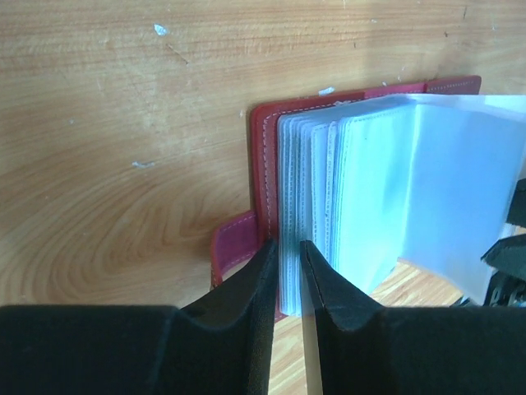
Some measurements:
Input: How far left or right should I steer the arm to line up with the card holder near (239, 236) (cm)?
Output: 1.9 to the left
